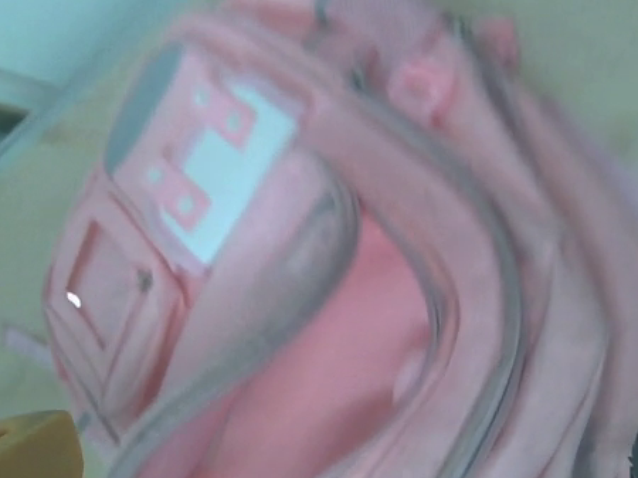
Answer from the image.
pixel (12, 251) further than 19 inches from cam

yes

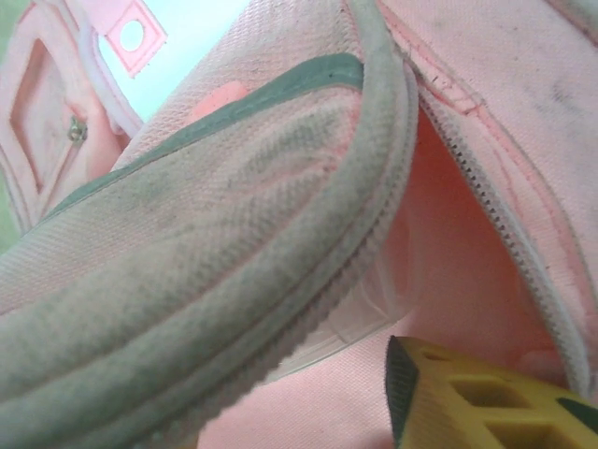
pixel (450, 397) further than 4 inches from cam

no

